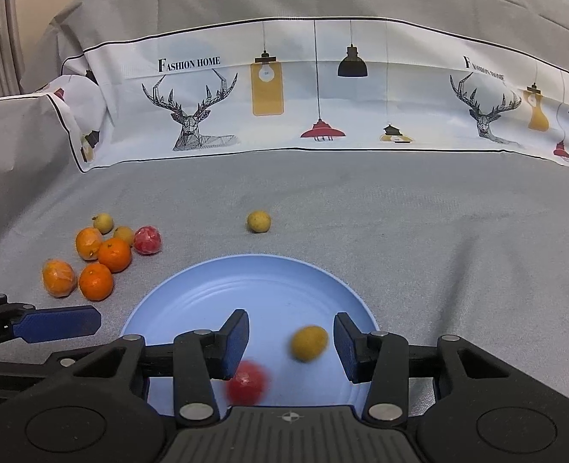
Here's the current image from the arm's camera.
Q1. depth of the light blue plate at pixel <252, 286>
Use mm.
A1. Around 288 millimetres

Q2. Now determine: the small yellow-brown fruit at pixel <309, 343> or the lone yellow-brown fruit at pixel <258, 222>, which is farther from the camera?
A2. The lone yellow-brown fruit

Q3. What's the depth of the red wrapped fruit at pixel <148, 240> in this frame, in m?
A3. Around 0.329 metres

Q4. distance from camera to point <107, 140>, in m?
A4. Around 0.582 metres

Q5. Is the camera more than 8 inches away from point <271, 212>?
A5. Yes

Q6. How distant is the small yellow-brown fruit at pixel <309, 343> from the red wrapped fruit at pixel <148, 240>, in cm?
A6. Around 20.9 centimetres

